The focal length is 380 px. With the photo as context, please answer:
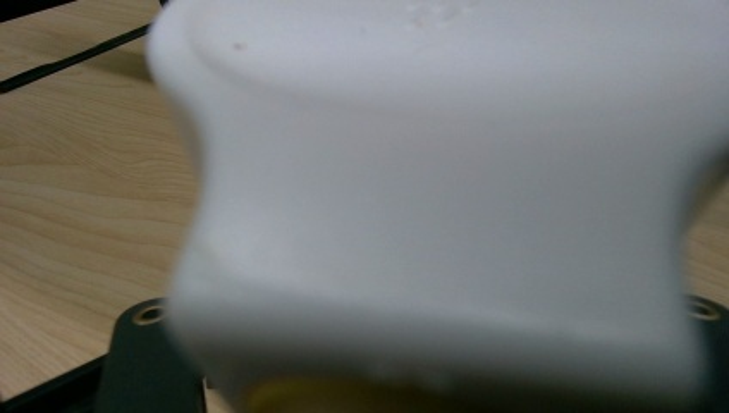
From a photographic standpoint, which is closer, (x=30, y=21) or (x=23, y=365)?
(x=23, y=365)

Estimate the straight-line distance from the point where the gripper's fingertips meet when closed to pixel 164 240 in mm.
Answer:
136

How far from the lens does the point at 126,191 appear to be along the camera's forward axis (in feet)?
0.703

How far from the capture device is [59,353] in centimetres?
14.6

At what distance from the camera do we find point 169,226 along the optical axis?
19.8 centimetres

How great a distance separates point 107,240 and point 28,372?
0.218 ft

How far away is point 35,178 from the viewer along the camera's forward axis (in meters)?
0.220

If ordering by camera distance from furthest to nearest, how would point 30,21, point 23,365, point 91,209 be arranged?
point 30,21 → point 91,209 → point 23,365

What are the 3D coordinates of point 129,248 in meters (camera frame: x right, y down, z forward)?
(-0.117, 0.021, 0.186)

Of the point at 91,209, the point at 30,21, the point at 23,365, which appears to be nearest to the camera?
the point at 23,365

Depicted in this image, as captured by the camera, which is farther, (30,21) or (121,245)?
(30,21)

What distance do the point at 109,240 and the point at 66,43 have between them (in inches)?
11.70

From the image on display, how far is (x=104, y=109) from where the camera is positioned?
277 mm

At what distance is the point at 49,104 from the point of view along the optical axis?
28.1 cm

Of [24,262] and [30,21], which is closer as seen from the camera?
[24,262]

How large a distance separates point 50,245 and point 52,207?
1.22 inches

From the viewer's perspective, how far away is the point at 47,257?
180 millimetres

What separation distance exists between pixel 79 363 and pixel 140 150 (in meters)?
0.147

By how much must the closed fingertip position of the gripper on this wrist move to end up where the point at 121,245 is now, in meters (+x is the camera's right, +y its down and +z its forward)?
(-0.131, 0.013, 0.074)

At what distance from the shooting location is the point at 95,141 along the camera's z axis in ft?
0.811

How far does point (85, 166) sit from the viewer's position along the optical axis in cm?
22.9

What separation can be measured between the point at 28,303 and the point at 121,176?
8.6 centimetres

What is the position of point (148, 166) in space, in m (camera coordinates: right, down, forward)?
(-0.134, -0.025, 0.231)

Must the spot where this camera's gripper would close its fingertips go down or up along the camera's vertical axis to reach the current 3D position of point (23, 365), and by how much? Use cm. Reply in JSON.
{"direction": "down", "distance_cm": 5.5}

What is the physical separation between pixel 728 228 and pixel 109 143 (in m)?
0.371

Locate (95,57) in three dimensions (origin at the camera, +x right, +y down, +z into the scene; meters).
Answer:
(-0.250, -0.138, 0.346)
